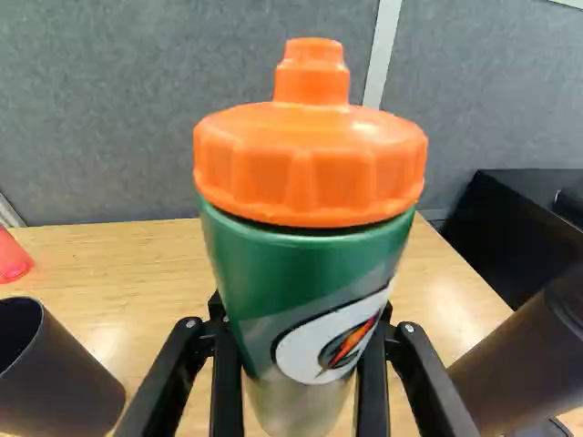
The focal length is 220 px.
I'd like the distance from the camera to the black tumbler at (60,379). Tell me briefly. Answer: The distance from the camera to the black tumbler at (60,379) is 16.5 centimeters.
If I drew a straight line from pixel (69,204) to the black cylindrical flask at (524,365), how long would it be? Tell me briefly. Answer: The 3D distance between pixel (69,204) and the black cylindrical flask at (524,365) comes to 82.7 centimeters.
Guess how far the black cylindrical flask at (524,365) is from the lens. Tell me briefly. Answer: The black cylindrical flask at (524,365) sits 16.0 centimeters from the camera.
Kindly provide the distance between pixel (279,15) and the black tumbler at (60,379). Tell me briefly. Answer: Between pixel (279,15) and the black tumbler at (60,379), the distance is 55.3 centimeters.
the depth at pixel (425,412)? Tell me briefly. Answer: Seen from the camera, pixel (425,412) lies at a depth of 7.5 centimeters.
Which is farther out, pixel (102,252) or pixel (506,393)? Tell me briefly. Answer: Between pixel (506,393) and pixel (102,252), the one that lies farther from the camera is pixel (102,252).
